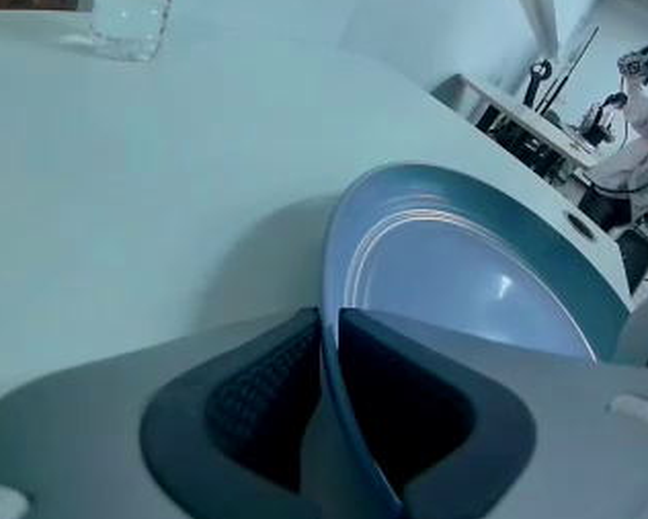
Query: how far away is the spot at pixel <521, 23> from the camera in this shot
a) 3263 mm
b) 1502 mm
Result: b
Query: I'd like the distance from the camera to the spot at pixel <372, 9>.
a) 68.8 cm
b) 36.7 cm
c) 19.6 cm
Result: a
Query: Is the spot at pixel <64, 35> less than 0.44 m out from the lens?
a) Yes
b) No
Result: a
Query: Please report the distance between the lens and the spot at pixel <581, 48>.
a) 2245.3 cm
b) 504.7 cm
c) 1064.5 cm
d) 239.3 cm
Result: d
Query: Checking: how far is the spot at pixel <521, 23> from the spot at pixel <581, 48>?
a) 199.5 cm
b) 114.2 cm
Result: a
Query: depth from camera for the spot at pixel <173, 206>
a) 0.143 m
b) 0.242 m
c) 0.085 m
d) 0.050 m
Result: a
